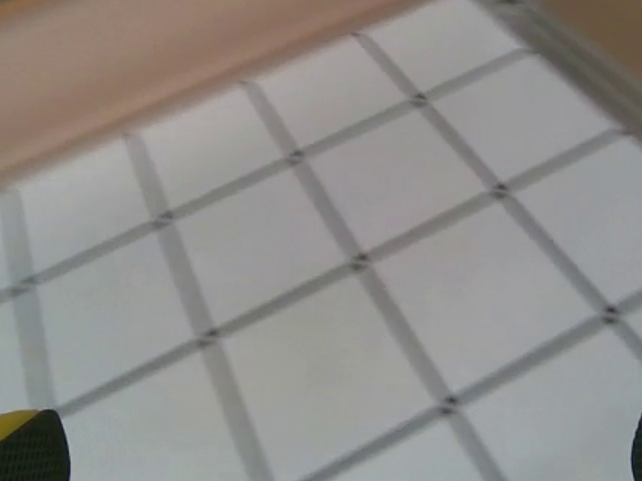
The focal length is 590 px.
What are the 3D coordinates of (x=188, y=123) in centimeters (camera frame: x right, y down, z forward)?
(-10.2, -9.0, 45.8)

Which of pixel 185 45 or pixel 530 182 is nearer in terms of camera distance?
pixel 530 182

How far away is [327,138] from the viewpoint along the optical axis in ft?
1.392

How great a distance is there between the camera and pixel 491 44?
1.482ft

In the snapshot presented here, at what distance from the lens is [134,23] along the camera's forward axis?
435mm

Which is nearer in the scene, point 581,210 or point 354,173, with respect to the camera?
point 581,210

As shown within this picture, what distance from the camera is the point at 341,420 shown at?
30.9 cm

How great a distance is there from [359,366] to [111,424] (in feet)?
0.458

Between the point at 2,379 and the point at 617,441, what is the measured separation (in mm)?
340

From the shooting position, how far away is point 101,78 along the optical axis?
45.3 centimetres

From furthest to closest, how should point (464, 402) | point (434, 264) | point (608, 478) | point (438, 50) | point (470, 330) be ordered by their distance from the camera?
point (438, 50) → point (434, 264) → point (470, 330) → point (464, 402) → point (608, 478)

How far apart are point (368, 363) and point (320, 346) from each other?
0.029 m

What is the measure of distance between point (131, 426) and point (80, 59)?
0.886 feet

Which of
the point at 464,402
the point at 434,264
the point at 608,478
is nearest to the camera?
the point at 608,478

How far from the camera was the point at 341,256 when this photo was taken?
1.198 feet

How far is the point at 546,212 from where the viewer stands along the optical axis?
1.172ft

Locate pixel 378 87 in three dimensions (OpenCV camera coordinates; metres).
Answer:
(0.044, -0.116, 0.445)

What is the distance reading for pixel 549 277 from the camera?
13.09 inches

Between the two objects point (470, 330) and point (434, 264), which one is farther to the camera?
point (434, 264)

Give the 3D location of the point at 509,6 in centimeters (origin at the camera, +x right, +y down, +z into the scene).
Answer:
(15.5, -19.3, 47.7)

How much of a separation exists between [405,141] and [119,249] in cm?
20.8

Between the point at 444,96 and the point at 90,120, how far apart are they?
10.88 inches

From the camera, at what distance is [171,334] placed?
1.165 feet
